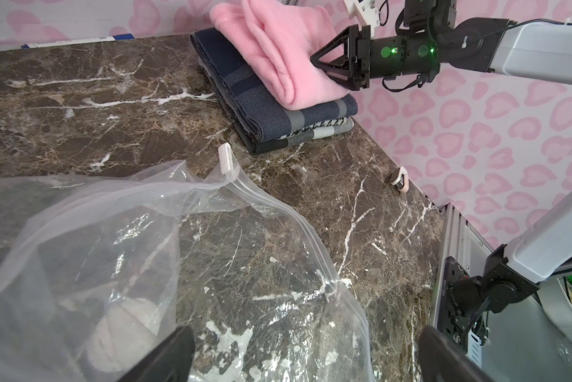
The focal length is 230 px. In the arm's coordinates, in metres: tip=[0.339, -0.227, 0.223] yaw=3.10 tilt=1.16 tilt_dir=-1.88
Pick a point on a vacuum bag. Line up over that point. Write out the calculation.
Vacuum bag: at (249, 251)
Spot straight below the gripper: (204, 365)
Error right in the image: about 0.029 m
Error up in the image: about 0.124 m
Image right, in the arm's axes = (cos(yaw), sin(yaw)) = (cos(3.10), sin(3.10)) = (-0.999, 0.042)
Image up, in the arm's axes = (-sin(yaw), cos(yaw)) = (-0.042, -0.999)
Move = error right * image right + error up * image up = 0.029 * (-0.999, 0.042) + 0.124 * (-0.042, -0.999) = (-0.034, -0.123) m
Target = tip + move = (0.339, -0.227) + (-0.034, -0.123) = (0.305, -0.350) m
Length of the move = sqrt((-0.034)^2 + (-0.123)^2) = 0.128 m
Lined up to begin with (within 0.02 m)? 0.128 >= 0.02, so no
